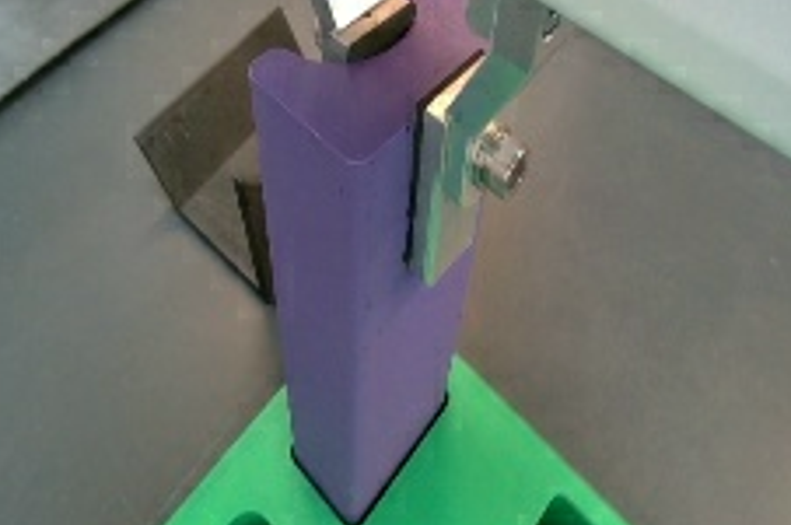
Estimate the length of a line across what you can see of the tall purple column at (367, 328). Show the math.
Physical span ≈ 13.2 cm
Edges: (367, 64), (367, 512)
Span in the image = 512 - 64 = 448 px
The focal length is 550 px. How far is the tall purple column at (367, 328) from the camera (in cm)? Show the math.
Distance = focal length × physical span / span in the image = 550 × 13.2 / 448 = 16.2 cm
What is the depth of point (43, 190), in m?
0.347
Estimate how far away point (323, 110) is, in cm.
11.6
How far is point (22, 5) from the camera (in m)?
0.385
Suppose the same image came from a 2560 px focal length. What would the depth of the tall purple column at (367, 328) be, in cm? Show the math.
Distance = focal length × physical span / span in the image = 2560 × 13.2 / 448 = 75.4 cm
